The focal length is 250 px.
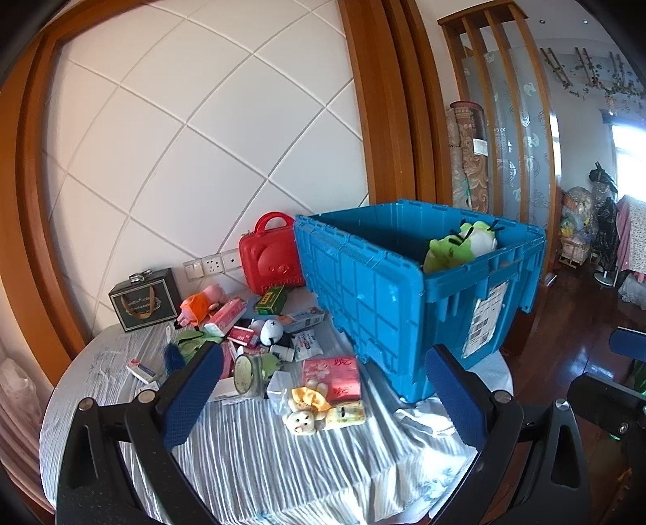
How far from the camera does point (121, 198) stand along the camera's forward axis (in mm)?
719

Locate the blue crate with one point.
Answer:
[363, 291]

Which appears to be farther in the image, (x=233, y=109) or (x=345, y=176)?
(x=345, y=176)

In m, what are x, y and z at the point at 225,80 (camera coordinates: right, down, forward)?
(-0.378, -0.760, 0.722)

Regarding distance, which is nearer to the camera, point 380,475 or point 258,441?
point 380,475

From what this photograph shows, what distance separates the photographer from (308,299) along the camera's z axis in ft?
2.852

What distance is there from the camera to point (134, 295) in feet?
2.443

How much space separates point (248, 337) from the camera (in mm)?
606

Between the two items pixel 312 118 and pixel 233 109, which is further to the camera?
pixel 312 118

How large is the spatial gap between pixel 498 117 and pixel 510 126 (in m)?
0.106

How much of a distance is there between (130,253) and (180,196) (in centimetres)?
32.2

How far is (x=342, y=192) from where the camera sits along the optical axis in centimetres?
105.5

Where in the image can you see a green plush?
(460, 244)

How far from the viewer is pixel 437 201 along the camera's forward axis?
1.108 meters

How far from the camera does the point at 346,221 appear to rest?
797 mm

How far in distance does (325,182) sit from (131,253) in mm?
877

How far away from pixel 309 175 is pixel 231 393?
848mm

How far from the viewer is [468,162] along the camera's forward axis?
43.59 inches

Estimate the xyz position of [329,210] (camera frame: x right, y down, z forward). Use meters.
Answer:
(0.037, -0.265, 1.061)
